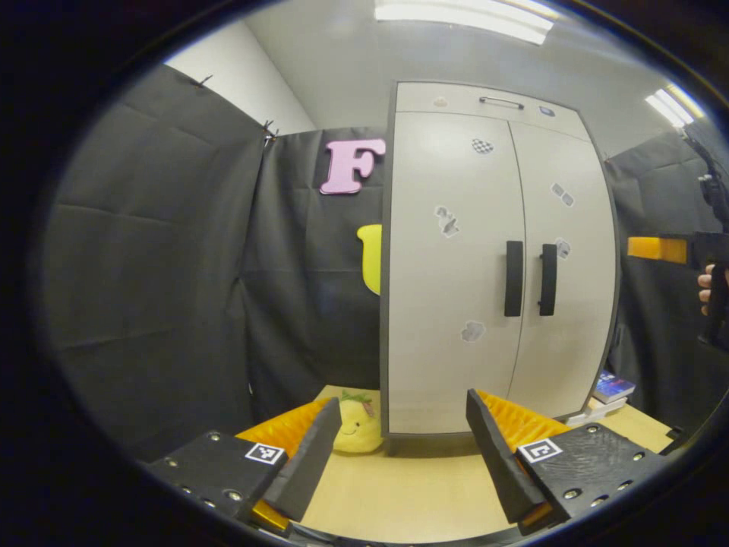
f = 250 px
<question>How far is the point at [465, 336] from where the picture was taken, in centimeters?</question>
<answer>41.2 cm.</answer>
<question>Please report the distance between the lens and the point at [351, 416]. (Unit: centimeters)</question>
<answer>51.8 cm.</answer>
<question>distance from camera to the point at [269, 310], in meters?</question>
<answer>0.965 m.</answer>
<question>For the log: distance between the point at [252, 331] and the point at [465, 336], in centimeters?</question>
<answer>88.4 cm.</answer>
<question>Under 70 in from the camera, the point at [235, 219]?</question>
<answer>Yes.</answer>
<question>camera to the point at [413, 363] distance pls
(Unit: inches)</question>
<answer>17.0 in.</answer>
